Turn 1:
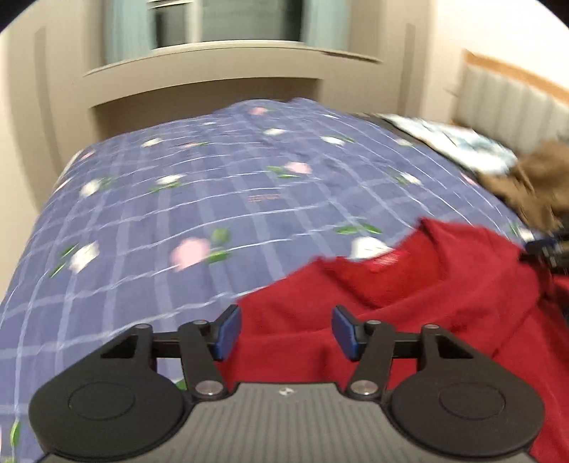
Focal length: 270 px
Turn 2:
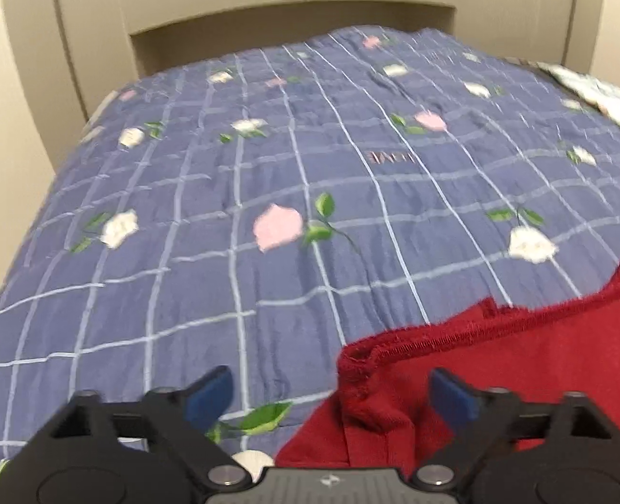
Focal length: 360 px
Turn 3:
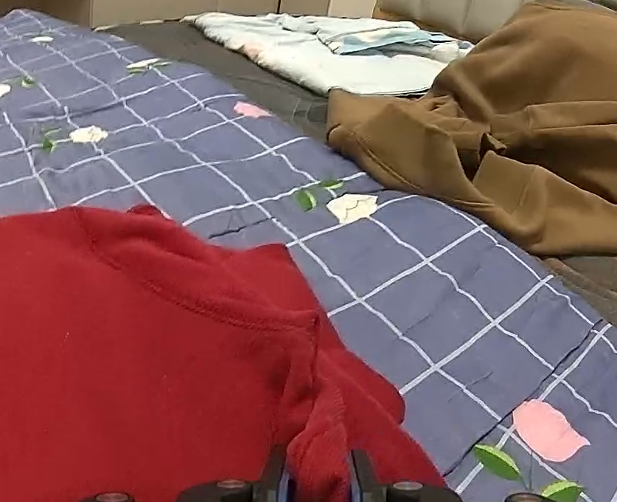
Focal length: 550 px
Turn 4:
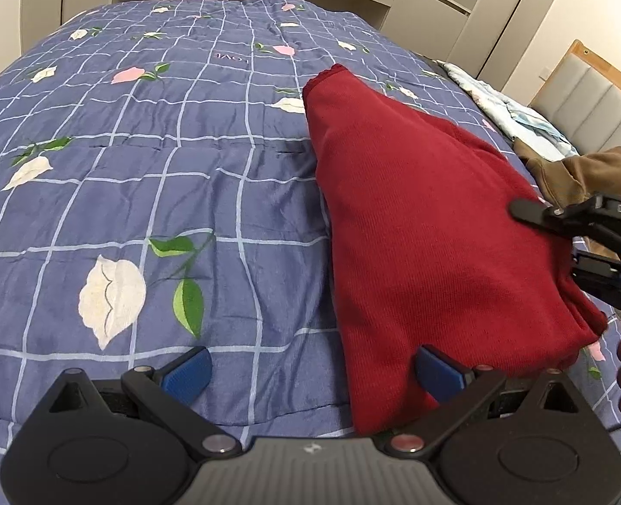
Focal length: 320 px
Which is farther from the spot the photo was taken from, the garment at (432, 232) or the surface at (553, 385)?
The garment at (432, 232).

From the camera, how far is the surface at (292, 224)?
~22.9 centimeters.

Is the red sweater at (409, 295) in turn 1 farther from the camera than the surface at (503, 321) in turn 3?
Nope.

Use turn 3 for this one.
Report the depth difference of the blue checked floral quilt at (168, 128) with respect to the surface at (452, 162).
~7.1 centimeters.

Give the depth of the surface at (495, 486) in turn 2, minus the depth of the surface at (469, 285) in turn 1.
-20.6 centimeters.

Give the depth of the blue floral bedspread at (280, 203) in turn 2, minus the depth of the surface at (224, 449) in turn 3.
16.0 centimeters.

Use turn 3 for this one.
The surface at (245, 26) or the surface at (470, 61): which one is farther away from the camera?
The surface at (245, 26).

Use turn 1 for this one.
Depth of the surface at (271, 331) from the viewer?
~20.9 centimeters.

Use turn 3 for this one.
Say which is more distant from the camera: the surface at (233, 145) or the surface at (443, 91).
The surface at (443, 91).

